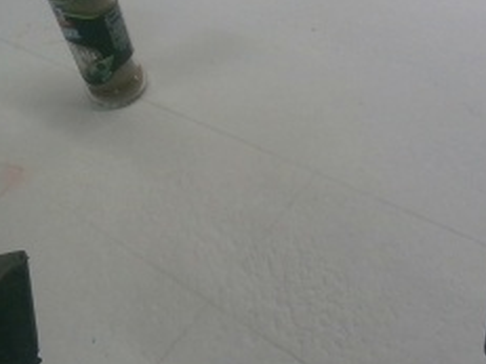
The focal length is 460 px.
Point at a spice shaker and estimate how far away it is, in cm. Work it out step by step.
Position in the image: (112, 87)
Edge pixels: (72, 51), (125, 26)
Apparent size = √((125 − 72)² + (51 − 26)²) = 59 px
Real size ≈ 3.5 cm
Distance = focal length × real size / apparent size = 460 × 3.5 / 59 = 27.3 cm
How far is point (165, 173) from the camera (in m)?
0.261
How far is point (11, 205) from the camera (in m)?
0.264
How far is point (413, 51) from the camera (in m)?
0.291
